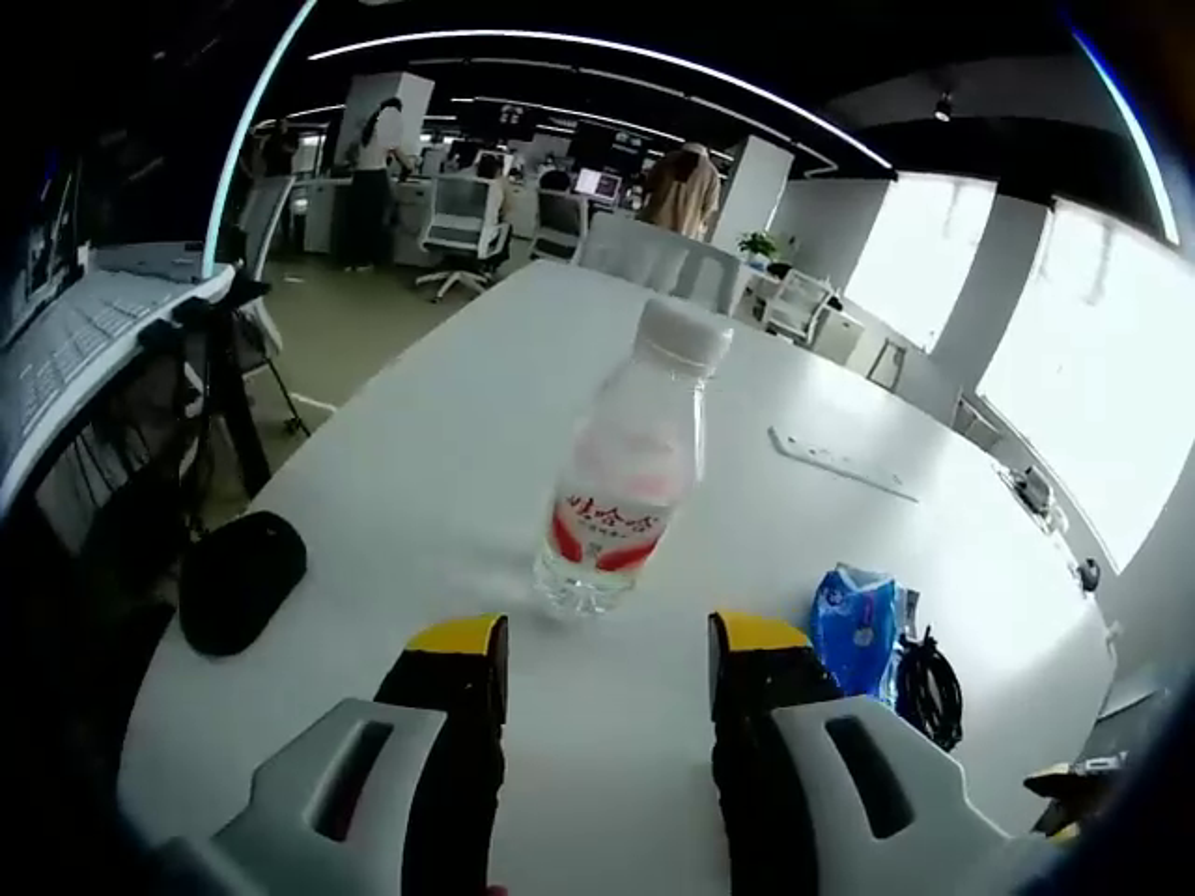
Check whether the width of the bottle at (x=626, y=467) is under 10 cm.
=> Yes.
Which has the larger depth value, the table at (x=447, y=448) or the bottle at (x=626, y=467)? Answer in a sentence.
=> In terms of distance to the camera, between the table at (x=447, y=448) and the bottle at (x=626, y=467) the larger belongs to the table.
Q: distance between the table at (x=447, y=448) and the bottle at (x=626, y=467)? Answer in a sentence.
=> The distance separating the table at (x=447, y=448) and the bottle at (x=626, y=467) is roughly 19.7 cm.
